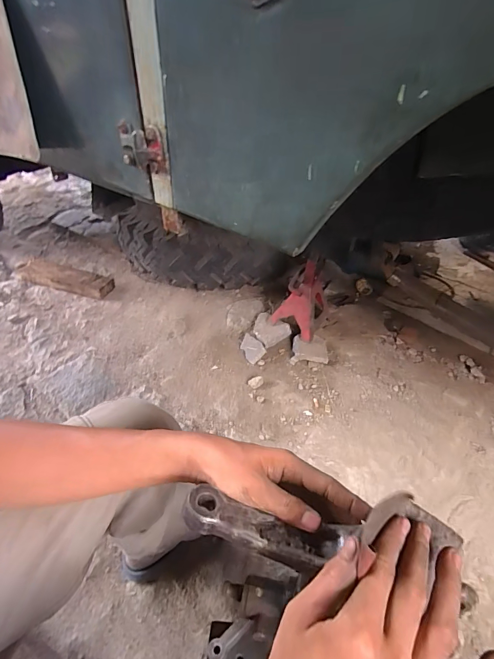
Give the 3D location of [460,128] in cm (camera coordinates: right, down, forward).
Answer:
(34.6, -32.5, 58.8)

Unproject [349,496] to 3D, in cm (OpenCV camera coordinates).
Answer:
(8.4, 13.6, 29.6)

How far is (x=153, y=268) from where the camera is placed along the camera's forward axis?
4.305 feet

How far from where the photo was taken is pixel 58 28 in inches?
21.43

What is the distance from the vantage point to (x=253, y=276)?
4.359ft

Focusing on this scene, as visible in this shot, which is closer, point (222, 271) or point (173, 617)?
point (173, 617)

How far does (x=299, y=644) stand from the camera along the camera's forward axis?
207mm

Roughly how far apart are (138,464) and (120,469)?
0.016 meters

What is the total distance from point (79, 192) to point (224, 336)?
142.1 cm

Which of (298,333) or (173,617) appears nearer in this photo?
(173,617)

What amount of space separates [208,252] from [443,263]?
3.670 ft

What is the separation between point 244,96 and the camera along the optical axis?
486mm

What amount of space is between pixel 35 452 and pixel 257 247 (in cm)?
101.3

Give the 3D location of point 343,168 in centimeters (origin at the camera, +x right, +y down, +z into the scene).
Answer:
(11.8, -19.7, 44.5)

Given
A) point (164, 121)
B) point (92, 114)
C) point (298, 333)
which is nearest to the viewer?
point (164, 121)

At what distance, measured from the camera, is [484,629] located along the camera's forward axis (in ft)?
2.193

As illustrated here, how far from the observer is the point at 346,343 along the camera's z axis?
1.188 meters

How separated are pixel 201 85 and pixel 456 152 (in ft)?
1.489

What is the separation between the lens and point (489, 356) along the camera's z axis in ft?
3.824

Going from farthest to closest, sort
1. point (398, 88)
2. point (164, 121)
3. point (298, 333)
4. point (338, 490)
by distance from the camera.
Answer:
point (298, 333) → point (164, 121) → point (398, 88) → point (338, 490)

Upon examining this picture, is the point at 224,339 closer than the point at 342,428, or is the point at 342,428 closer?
the point at 342,428

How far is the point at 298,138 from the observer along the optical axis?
48.5cm

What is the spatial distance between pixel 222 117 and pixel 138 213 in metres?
0.829
